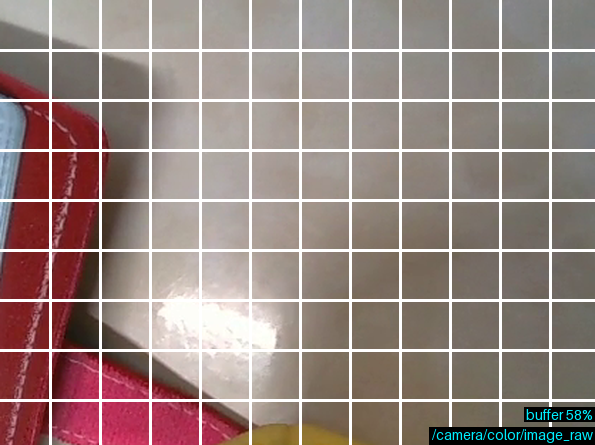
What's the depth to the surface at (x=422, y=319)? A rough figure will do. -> Around 3 inches
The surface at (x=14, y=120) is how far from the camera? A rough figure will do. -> Around 3 inches
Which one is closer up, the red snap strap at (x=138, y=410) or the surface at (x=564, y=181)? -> The surface at (x=564, y=181)
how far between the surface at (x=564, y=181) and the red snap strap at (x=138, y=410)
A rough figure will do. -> Around 3 inches
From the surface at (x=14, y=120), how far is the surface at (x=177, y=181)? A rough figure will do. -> Around 1 inch
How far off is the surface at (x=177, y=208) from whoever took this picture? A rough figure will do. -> Around 4 inches
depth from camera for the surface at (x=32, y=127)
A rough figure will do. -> Around 3 inches
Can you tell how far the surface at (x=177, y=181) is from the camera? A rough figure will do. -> Around 4 inches
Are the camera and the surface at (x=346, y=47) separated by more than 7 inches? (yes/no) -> No
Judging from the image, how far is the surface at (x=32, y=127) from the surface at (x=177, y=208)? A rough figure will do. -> Around 1 inch
